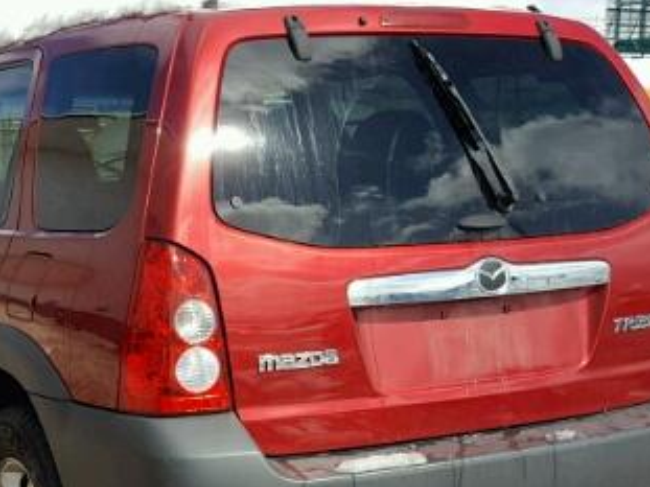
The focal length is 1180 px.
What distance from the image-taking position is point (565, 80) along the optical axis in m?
3.43

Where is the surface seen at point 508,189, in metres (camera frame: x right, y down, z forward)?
(0.48, -0.14, 3.16)

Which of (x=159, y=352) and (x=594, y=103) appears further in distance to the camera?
(x=594, y=103)

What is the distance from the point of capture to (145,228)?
2.81 meters

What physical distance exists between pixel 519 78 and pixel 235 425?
1.29 meters

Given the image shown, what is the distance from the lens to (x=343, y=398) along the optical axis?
2.86 m

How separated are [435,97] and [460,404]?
0.81 metres

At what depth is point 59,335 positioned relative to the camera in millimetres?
3019

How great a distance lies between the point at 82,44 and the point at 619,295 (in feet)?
5.54

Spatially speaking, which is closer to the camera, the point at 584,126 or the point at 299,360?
the point at 299,360

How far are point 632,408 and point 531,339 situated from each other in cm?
44

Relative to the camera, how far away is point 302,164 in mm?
2929

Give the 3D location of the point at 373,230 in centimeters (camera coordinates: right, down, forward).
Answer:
(12, -3, 295)

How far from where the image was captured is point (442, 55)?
10.5 feet

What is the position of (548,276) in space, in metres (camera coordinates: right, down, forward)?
(0.59, 0.09, 3.16)

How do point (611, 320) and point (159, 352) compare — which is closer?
point (159, 352)

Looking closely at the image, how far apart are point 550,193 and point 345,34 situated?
71 centimetres

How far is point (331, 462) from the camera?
2.83 metres

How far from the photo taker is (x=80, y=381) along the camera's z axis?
2.90m

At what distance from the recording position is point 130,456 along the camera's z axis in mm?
2724

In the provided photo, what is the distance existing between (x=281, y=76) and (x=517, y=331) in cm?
91
